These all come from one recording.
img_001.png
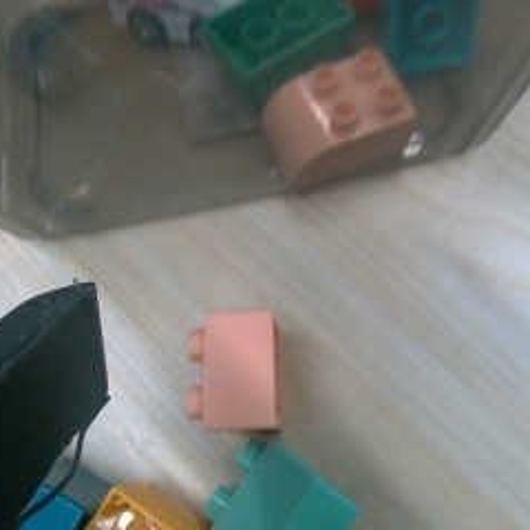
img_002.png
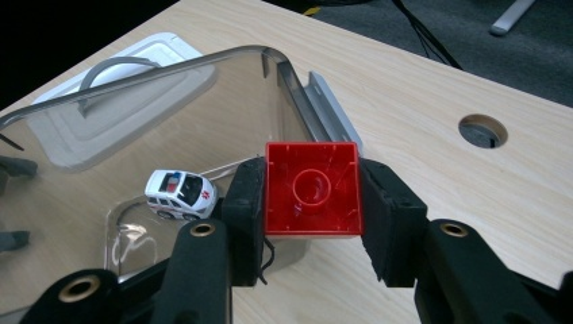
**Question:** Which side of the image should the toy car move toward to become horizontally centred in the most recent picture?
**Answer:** right

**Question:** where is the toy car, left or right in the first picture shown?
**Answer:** left

